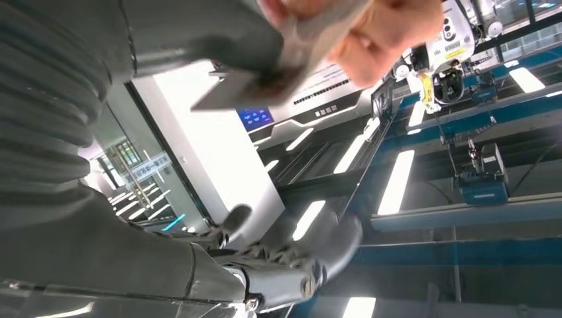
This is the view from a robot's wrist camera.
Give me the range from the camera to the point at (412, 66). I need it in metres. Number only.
1.66
